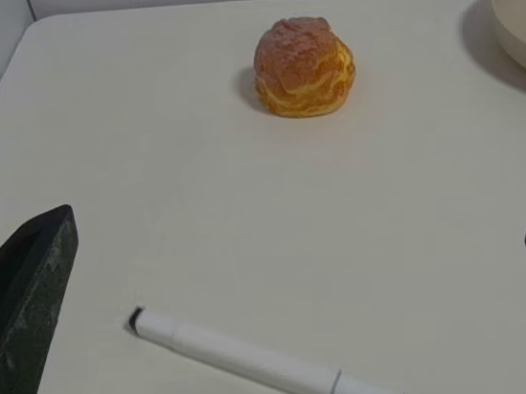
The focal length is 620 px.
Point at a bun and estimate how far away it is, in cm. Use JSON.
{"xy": [304, 57], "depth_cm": 42.7}
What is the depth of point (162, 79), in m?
0.502
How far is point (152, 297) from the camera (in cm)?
36.3
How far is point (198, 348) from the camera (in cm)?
32.4
